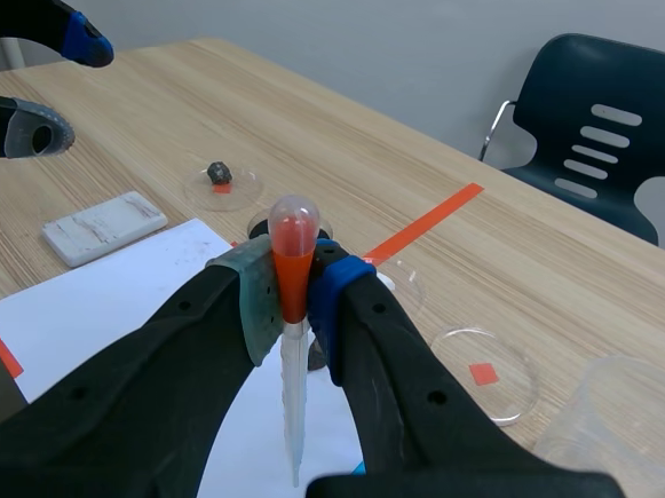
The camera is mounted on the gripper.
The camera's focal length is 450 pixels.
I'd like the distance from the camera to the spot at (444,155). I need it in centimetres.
66.6 cm

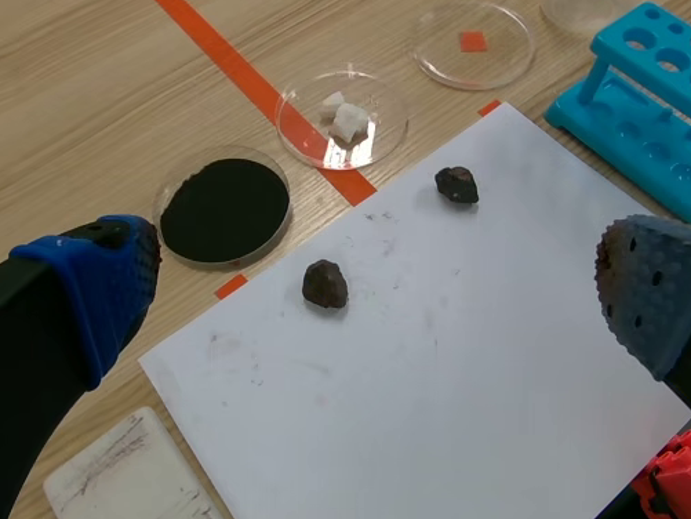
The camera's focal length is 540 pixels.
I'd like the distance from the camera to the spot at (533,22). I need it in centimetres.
42.3 cm

